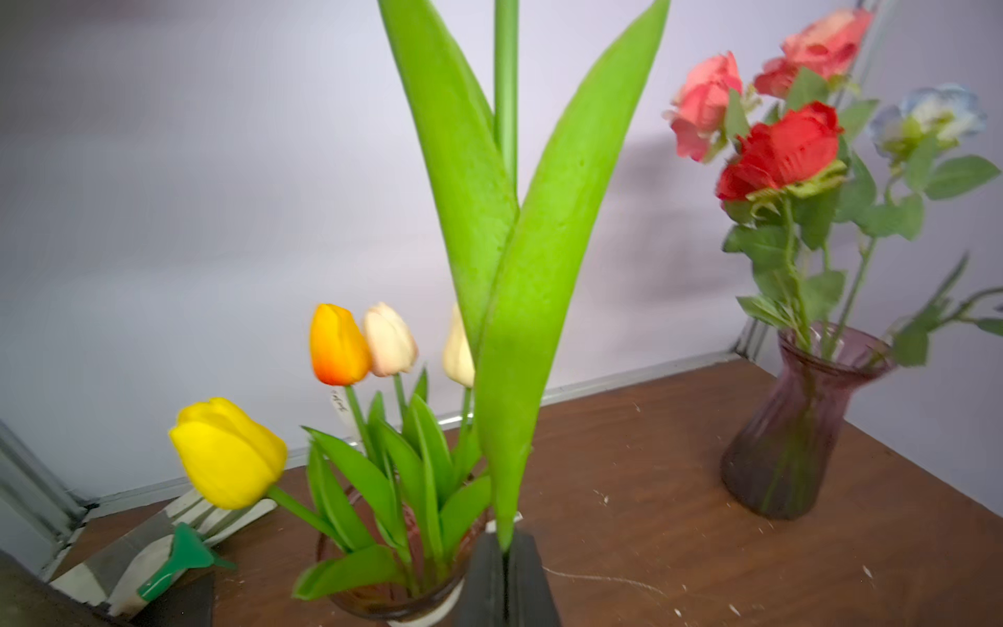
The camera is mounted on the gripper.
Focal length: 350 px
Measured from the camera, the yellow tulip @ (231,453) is 140 mm away.
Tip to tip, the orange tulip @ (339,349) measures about 41 mm.
